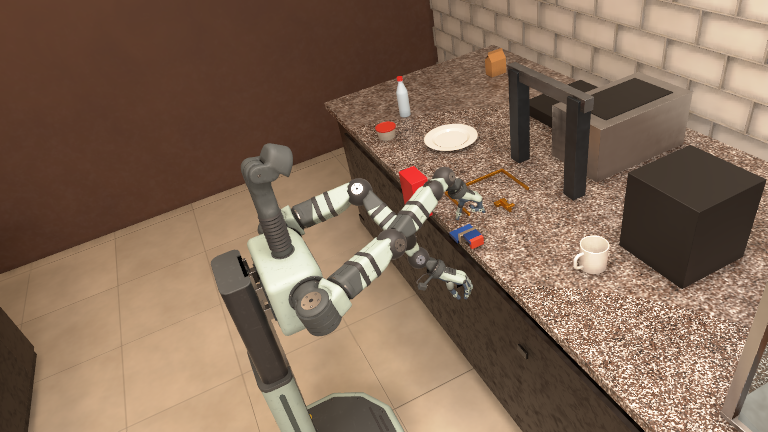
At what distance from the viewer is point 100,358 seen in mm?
3083

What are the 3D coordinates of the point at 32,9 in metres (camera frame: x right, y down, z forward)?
(-2.109, -1.239, 3.244)

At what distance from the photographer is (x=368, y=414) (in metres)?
2.23

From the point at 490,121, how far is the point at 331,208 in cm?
129.3

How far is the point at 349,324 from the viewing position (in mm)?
2975

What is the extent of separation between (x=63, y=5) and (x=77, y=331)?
1.99 m

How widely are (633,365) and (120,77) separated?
3519 mm

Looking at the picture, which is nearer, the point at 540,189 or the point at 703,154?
the point at 703,154

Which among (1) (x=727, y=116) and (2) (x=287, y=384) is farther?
(1) (x=727, y=116)

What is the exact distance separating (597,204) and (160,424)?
89.33 inches

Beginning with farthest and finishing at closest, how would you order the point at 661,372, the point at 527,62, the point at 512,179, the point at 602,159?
the point at 527,62 → the point at 512,179 → the point at 602,159 → the point at 661,372

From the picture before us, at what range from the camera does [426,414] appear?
2.46 meters

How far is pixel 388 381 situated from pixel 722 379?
1544 mm

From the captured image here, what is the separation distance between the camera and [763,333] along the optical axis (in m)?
1.12

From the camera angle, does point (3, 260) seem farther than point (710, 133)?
Yes

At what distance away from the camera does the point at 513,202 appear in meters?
2.16

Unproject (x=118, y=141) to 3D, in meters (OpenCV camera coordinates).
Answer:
(-1.876, -0.527, 3.820)

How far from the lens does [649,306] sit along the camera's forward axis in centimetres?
163.8

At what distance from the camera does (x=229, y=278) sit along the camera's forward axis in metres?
1.49

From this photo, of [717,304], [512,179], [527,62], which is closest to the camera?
[717,304]

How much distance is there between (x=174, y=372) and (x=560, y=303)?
214.5 cm

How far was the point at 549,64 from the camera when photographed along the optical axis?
127.90 inches

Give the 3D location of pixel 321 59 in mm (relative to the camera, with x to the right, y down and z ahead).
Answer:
(-479, -1200, 4146)
